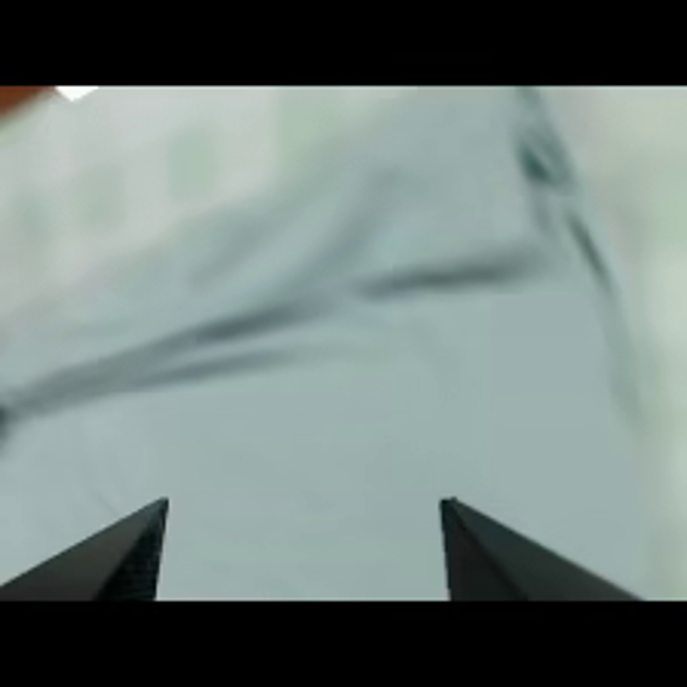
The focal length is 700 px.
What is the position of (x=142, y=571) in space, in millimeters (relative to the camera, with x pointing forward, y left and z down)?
(173, 38, 47)

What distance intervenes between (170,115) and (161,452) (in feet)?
0.644

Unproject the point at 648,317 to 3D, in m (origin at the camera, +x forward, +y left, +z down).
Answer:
(0.268, -0.133, -0.024)

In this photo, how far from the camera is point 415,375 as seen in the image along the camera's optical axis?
327 mm

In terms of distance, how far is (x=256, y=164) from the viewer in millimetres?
358

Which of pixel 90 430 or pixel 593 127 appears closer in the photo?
pixel 593 127

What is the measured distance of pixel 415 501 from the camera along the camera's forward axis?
341 millimetres

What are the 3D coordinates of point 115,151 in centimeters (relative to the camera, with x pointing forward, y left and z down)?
(41.4, 10.8, -13.5)

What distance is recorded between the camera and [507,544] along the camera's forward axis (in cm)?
16.1

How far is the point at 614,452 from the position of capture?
0.286m

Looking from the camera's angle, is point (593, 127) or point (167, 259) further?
point (167, 259)

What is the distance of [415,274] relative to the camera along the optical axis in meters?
0.319

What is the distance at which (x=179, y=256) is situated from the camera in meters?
0.400

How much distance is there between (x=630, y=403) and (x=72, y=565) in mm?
224

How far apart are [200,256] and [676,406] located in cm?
24.6

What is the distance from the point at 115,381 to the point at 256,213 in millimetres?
157

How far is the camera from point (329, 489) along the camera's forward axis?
1.210ft

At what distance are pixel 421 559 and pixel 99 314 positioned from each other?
0.822 ft

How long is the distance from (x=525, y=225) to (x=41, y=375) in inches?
13.71

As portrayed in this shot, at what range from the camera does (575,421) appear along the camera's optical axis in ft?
0.958
